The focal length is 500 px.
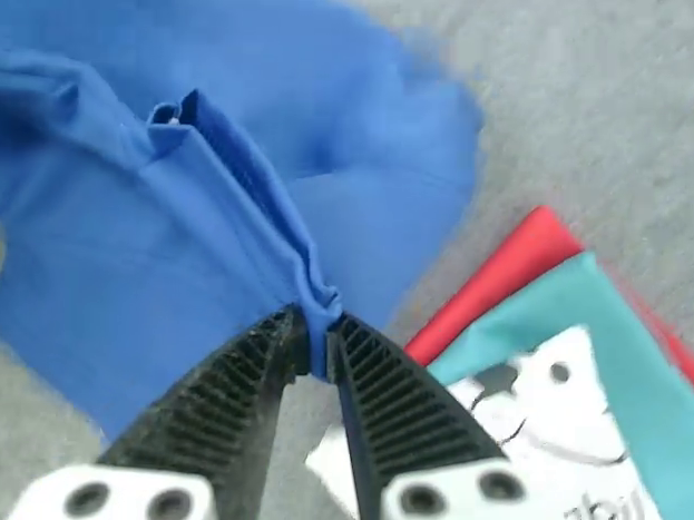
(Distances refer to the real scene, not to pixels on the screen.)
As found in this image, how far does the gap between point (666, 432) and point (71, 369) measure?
291 mm

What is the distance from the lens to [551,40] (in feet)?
0.827

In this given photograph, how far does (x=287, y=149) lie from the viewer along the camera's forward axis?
234 millimetres

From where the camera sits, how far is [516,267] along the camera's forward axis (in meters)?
0.260

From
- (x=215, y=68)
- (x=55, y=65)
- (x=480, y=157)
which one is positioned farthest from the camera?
(x=480, y=157)

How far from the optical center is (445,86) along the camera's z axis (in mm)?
238

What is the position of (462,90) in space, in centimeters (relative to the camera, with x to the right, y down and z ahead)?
(5.7, -8.3, 24.9)

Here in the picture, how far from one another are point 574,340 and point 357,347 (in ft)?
0.488

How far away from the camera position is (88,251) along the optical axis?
227 mm

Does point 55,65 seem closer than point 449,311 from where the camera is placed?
Yes

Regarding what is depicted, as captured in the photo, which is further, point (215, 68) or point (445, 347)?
point (445, 347)

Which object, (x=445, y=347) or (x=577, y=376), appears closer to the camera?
(x=577, y=376)

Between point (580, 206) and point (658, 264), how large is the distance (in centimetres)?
5.9

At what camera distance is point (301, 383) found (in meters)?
0.267

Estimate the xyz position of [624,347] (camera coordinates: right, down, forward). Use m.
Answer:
(0.135, 0.043, 0.250)

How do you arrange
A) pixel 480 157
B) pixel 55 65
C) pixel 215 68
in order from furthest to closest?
pixel 480 157
pixel 215 68
pixel 55 65

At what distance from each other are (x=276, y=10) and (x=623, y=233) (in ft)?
0.695

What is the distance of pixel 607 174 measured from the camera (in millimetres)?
269

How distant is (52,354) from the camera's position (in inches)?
9.43

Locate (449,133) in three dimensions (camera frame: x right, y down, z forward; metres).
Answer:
(0.047, -0.058, 0.232)

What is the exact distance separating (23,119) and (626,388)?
0.987 ft

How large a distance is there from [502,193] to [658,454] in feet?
0.498

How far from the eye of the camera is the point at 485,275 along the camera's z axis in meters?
0.261
